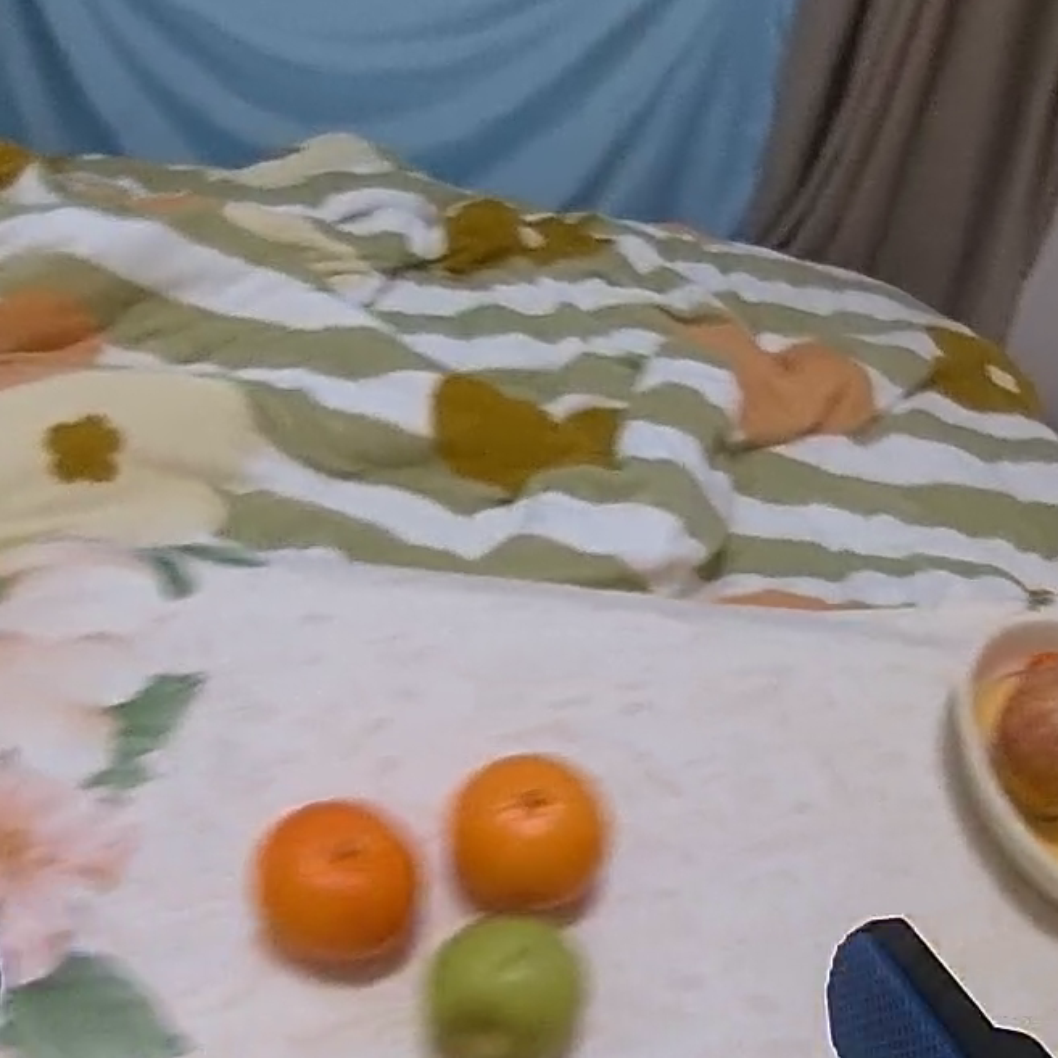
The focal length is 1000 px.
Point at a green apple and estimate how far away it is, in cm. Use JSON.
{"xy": [501, 984], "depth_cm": 29.2}
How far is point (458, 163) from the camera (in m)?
1.497
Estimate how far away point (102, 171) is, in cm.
124.7
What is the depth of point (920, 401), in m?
1.044
